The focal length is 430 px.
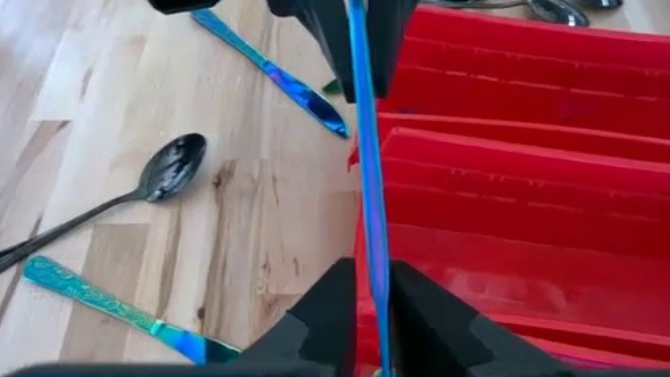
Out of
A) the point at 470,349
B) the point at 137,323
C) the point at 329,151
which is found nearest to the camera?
the point at 470,349

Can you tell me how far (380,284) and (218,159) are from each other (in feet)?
0.961

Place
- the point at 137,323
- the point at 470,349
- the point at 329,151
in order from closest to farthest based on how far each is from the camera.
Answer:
the point at 470,349, the point at 137,323, the point at 329,151

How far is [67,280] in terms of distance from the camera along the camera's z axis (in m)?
0.308

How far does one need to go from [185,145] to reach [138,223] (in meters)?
0.071

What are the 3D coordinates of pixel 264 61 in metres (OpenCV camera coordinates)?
(-0.067, -0.120, 0.412)

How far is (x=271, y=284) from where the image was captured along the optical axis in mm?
310

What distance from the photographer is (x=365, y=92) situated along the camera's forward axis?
11.7 cm

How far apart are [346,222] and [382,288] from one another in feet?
0.787

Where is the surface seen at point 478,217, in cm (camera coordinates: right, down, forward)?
(10.0, 2.0, 30.2)

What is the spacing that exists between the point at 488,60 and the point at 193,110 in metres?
0.251

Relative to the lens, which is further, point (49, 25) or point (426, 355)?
point (49, 25)

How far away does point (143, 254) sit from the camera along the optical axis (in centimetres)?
32.2

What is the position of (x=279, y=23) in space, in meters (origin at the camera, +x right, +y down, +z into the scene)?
(-0.057, -0.167, 0.442)

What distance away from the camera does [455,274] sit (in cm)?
31.1

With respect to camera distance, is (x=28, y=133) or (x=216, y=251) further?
(x=28, y=133)

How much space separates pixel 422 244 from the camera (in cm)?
32.1

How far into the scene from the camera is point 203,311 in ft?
0.986

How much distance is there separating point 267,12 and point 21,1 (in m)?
0.268

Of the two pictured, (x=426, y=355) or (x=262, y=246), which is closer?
(x=426, y=355)

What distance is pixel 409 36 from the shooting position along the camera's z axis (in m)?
0.313

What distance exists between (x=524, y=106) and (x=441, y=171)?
0.391ft

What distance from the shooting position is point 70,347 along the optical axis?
289mm
